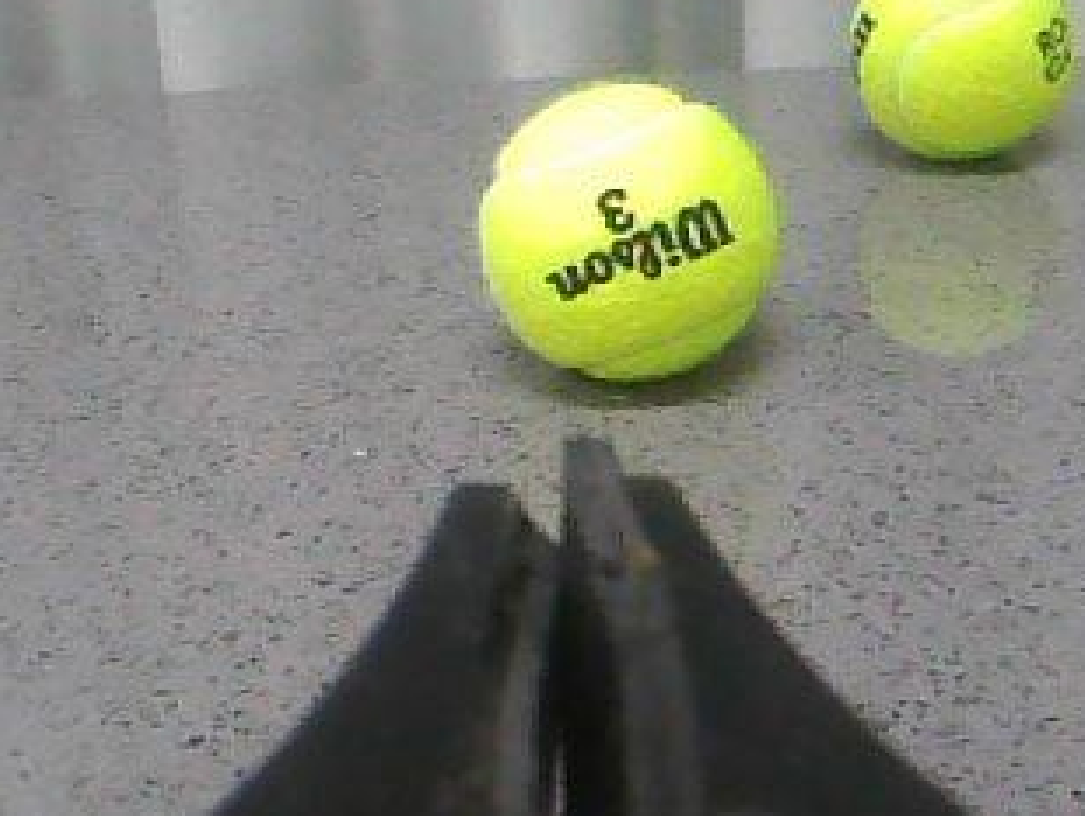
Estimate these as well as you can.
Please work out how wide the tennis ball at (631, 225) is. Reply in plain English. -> Width-wise, the tennis ball at (631, 225) comes in at 6.5 centimeters.
